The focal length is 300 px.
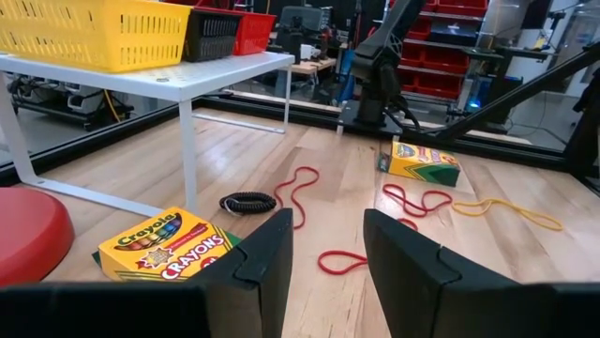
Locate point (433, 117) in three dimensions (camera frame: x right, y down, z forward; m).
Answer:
(1.420, -0.582, 3.279)

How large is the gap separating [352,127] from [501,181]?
10.35 inches

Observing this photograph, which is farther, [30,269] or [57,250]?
[57,250]

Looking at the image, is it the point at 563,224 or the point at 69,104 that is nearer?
the point at 563,224

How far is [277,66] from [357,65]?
17.8 centimetres

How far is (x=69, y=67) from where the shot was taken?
25.7 cm

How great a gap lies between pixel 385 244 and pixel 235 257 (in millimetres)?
41

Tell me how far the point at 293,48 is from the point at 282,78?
325 mm

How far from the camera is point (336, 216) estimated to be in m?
0.341

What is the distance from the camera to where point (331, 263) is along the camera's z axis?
0.894 ft

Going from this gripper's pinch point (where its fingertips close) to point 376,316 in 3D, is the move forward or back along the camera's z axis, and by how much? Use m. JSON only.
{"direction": "forward", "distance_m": 0.117}

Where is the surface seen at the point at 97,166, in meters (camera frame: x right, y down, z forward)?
(-0.263, -0.006, 0.386)

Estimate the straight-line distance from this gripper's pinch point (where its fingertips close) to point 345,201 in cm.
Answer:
26.5

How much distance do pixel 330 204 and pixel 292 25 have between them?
2.371 meters

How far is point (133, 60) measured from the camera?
10.43 inches

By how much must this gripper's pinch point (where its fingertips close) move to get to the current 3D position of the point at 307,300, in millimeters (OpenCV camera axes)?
(-7, 81, 124)

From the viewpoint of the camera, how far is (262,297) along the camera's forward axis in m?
0.062

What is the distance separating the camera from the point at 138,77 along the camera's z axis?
0.819 ft

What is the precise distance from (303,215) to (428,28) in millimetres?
3854

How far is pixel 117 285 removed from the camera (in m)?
0.036

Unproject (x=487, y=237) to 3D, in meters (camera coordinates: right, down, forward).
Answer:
(0.205, 0.072, 0.334)

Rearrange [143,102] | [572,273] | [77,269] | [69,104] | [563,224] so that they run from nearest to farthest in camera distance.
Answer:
1. [77,269]
2. [572,273]
3. [563,224]
4. [69,104]
5. [143,102]

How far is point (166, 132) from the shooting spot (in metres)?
0.510

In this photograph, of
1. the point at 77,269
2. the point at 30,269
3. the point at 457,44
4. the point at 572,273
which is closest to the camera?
the point at 30,269

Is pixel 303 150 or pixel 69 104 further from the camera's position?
pixel 69 104

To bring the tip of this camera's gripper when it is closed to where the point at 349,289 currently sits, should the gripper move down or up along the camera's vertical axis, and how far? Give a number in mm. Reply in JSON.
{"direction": "down", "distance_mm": 77}

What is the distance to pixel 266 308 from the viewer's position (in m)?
0.066
